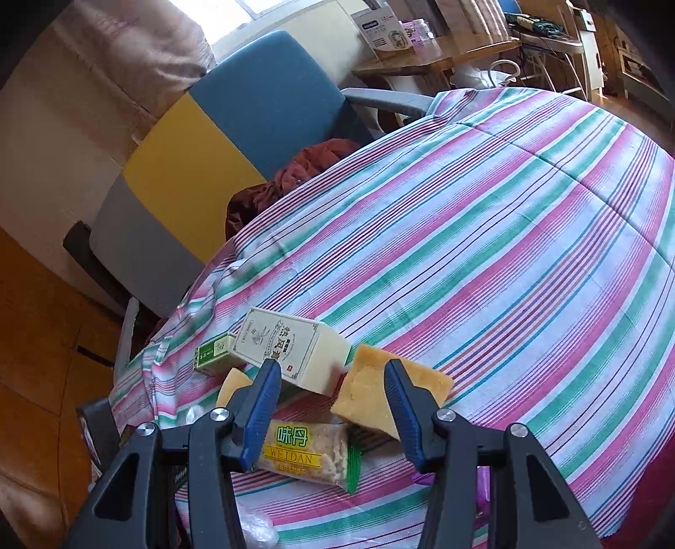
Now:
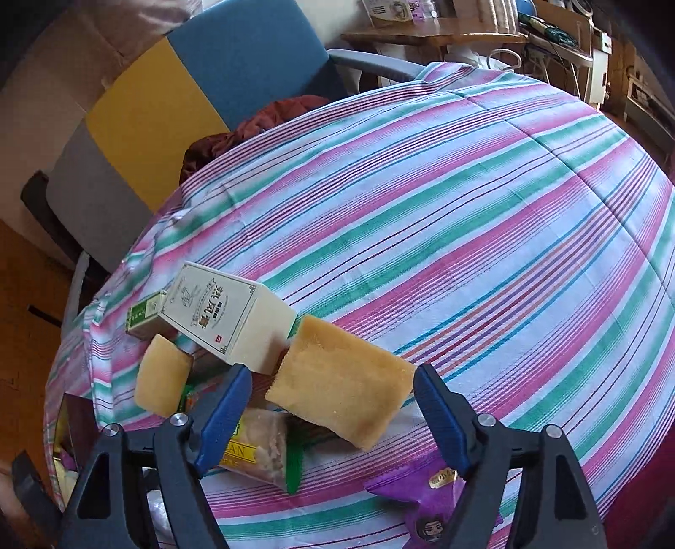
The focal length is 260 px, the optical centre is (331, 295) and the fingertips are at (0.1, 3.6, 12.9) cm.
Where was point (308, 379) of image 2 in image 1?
[364, 394]
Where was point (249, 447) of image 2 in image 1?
[315, 455]
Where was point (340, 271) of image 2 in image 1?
[384, 306]
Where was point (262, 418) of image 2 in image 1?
[327, 431]
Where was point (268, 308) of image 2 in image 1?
[329, 342]
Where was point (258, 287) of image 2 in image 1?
[320, 325]
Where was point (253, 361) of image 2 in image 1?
[318, 384]
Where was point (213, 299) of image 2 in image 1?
[282, 337]
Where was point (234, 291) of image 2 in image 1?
[299, 330]
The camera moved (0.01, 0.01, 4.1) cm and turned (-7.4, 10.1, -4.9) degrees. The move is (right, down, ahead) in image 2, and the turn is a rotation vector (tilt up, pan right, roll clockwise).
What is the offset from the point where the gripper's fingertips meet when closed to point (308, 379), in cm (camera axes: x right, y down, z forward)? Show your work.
Same point in image 1: (364, 394)
Lens distortion: too large to triangulate
Depth ≈ 13.4 cm
Right of the camera ≈ -1.3 cm
Down from the camera ≈ 4.5 cm
From the fingertips = (right, down, depth) - fingertips = (-1.3, 4.5, 13.4) - (0.1, 3.6, 12.9) = (-1.4, 0.9, 0.5) cm
Between the fingers? yes
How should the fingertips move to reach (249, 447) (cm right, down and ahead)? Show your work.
Same point in image 1: (315, 455)
Lens distortion: significant, but it mostly cancels in the depth
With the camera's turn undone = (315, 455) rotated by (7.4, -10.1, 4.9) degrees = (259, 412)
Disparity in y = 412 - 447 = -35 px
Pixels from centre = 412 - 295 = 117 px
Depth = (focal length × move down - pixels from centre × move ahead) / disparity = (260 × 0.01 - 117 × 4.1) / (-35) = (2.6 - 479.7) / (-35) = -477.1 / (-35) = 13.6 cm
Right of the camera ≈ -5.1 cm
Down from the camera ≈ 9.5 cm
From the fingertips = (right, down, depth) - fingertips = (-5.1, 9.5, 13.6) - (0.1, 3.6, 12.9) = (-5.2, 5.9, 0.7) cm
Between the fingers? no
